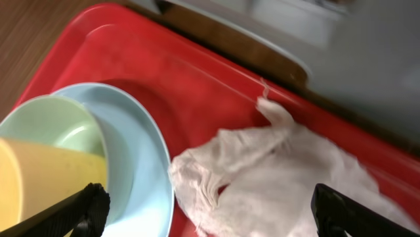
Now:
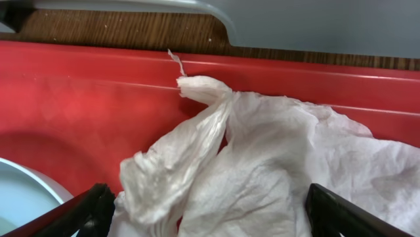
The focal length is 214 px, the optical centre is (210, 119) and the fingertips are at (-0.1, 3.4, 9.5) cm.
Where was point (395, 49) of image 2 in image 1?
out of view
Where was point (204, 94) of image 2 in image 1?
[273, 115]
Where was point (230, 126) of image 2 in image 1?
[282, 143]
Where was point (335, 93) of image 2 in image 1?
[367, 153]
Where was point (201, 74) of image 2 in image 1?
[277, 101]
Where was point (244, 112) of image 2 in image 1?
[295, 139]
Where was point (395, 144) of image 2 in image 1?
[390, 206]
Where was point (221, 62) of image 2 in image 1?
[294, 100]
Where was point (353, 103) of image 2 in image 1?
[376, 165]
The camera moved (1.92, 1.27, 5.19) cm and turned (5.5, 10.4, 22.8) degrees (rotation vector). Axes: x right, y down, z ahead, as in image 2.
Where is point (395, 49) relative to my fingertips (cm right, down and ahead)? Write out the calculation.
Same point in image 1: out of view, so can't triangulate
Estimated depth ≈ 10.0 cm
Right of the camera ≈ 8.8 cm
Down from the camera ≈ -3.3 cm
Offset = (right, down, depth) − fingertips = (8.8, -3.3, 10.0) − (-0.1, 3.4, 9.5) = (8.9, -6.7, 0.5) cm
If I closed now, would that point be between the fingertips? no
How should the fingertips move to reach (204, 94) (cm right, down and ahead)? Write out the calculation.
Same point in image 1: (273, 115)
Lens distortion: small
With the camera's turn undone = (273, 115) rotated by (-5.5, -10.4, -22.8) degrees = (231, 119)
Disparity in x = 231 − 204 = 27 px
Pixels from centre = 231 − 210 = 21 px
Depth = (focal length × move right − pixels from centre × move ahead) / disparity = (214 × 1.92 − 21 × 5.19) / 27 = (410.88 − 108.99) / 27 = 301.89 / 27 = 11.2 cm
Right of the camera = (x − centre x) × depth / focal length = (204 − 210) × 11.2 / 214 = -0.3 cm
Down from the camera = (y − centre y) × depth / focal length = (94 − 119) × 11.2 / 214 = -1.3 cm
Offset = (right, down, depth) − fingertips = (-0.3, -1.3, 11.2) − (-0.1, 3.4, 9.5) = (-0.2, -4.7, 1.7) cm
If I closed now, would that point be between the fingertips? no
